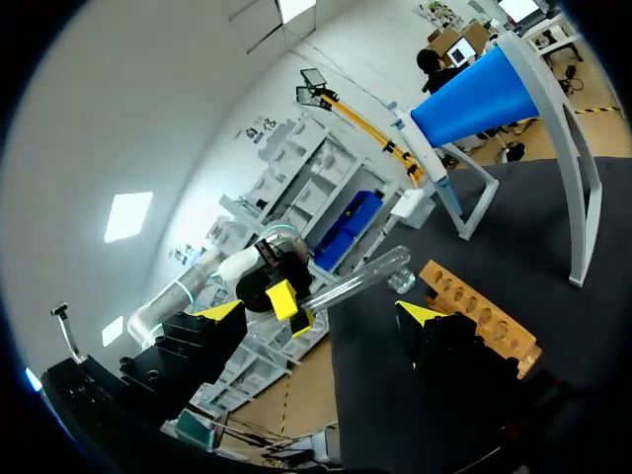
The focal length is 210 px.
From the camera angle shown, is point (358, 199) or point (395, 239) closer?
point (395, 239)

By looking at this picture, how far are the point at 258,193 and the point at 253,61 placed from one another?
64.73 inches

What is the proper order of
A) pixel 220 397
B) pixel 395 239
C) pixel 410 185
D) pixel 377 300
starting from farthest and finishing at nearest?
pixel 220 397 > pixel 410 185 > pixel 395 239 > pixel 377 300

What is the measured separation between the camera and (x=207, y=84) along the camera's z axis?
1500 millimetres

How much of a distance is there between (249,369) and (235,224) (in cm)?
221.9

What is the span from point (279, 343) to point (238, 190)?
1.980 m

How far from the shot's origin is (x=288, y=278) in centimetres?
27.2

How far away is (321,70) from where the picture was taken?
2108 millimetres

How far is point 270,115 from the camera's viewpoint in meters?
2.225

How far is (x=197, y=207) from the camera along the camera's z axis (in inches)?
95.41

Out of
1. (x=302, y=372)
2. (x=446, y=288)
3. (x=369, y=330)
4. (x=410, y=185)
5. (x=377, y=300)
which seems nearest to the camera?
(x=446, y=288)

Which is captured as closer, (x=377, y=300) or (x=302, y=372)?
(x=377, y=300)

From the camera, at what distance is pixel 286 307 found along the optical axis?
18.7 centimetres

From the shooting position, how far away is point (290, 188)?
2.287 meters

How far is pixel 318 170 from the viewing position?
1828 mm

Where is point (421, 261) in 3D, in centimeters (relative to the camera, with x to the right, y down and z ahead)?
(25.5, 7.7, 48.0)

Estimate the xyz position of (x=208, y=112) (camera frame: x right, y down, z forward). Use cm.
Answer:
(-128.1, -136.4, 186.3)

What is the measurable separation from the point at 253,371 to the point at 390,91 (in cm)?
426.6

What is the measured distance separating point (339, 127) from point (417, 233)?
2.073m

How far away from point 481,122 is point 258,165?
2457 millimetres

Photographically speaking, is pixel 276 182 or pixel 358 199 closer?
pixel 276 182

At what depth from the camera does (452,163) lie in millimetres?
2083

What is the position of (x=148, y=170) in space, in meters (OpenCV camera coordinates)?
(-1.804, -0.635, 1.569)
